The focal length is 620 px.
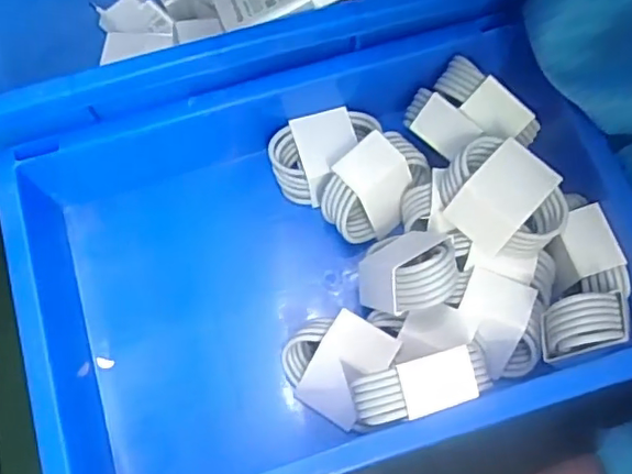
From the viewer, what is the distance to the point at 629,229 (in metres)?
0.319

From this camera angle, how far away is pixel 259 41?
0.315 metres

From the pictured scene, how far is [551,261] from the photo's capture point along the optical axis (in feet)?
1.080

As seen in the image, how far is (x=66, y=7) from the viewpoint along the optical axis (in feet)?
1.495

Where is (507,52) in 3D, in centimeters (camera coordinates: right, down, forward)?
(10.9, -10.5, 35.7)

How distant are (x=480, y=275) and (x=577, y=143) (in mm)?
95

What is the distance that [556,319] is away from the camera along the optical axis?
304 mm

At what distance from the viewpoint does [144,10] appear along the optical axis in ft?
1.351

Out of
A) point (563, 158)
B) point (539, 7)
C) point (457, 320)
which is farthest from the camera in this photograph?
point (563, 158)

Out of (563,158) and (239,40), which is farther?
(563,158)

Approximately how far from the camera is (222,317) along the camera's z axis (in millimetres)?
356

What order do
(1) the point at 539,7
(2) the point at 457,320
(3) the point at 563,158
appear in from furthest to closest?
1. (3) the point at 563,158
2. (2) the point at 457,320
3. (1) the point at 539,7

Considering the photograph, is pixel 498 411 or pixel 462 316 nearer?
pixel 498 411

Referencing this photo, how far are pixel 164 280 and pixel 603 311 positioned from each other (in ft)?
0.781

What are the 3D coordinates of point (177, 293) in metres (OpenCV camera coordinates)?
(-0.081, 0.033, 0.360)

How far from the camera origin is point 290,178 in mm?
359

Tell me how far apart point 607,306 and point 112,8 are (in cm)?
35.3

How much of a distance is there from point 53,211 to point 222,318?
0.110 m

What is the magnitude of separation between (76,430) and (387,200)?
0.209m

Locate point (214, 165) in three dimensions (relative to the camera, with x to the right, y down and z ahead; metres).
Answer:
(-0.061, -0.043, 0.376)

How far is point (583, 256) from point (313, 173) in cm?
15.3

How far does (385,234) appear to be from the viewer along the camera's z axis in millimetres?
360

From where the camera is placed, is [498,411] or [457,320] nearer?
[498,411]
